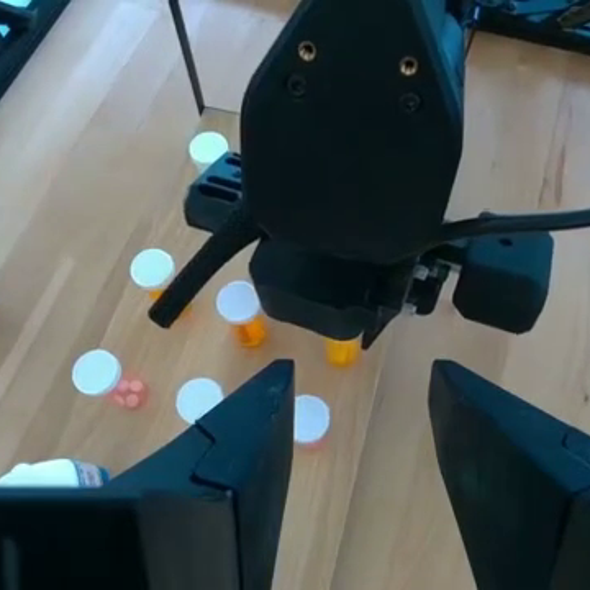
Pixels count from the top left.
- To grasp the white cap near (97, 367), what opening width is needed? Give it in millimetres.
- 28mm
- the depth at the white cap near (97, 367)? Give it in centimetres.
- 31.1cm
